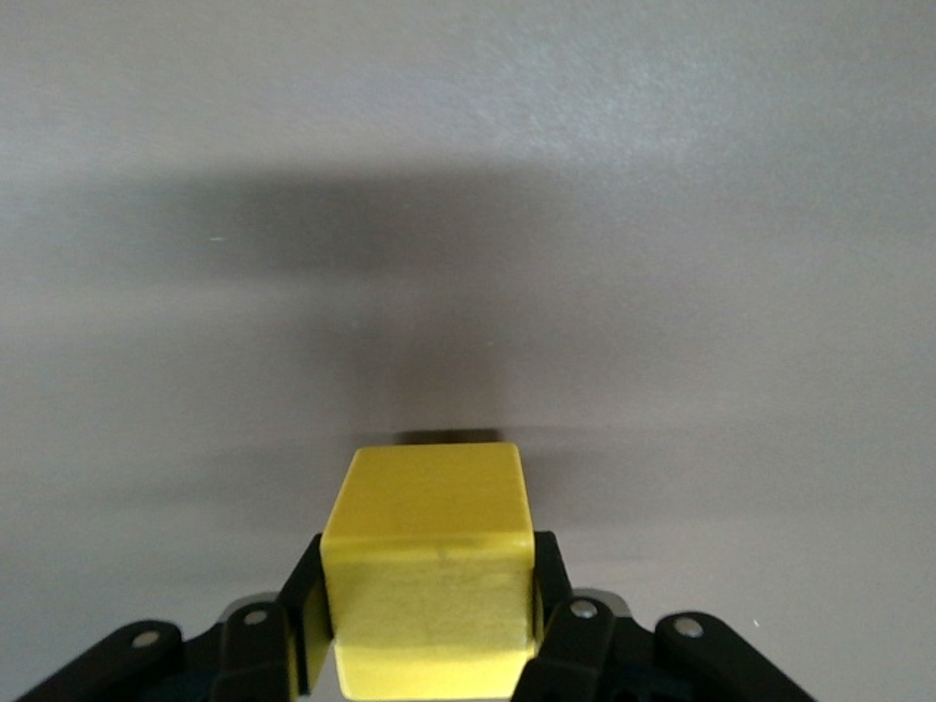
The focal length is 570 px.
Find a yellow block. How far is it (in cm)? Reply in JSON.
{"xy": [427, 540], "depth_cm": 12.9}
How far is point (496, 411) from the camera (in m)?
0.183
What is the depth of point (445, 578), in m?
0.129
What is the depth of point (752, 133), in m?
0.157
